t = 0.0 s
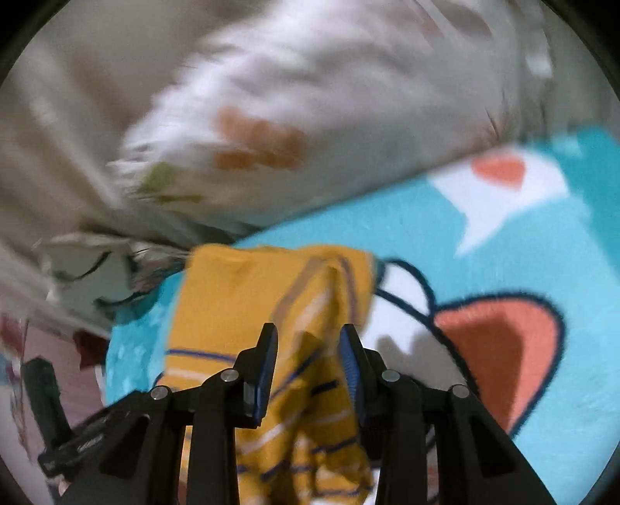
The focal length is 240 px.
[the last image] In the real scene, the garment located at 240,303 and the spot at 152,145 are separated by 17.0 cm, point to point.
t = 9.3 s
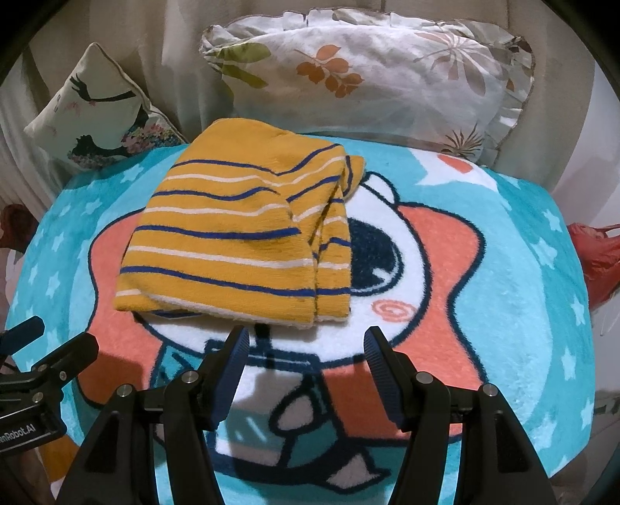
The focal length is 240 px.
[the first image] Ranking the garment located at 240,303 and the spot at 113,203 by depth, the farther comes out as the spot at 113,203.
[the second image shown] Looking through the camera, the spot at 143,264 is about 15.8 cm away.
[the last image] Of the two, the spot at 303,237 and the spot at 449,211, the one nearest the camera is the spot at 303,237.
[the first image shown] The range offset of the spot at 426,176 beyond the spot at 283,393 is 6.6 cm.
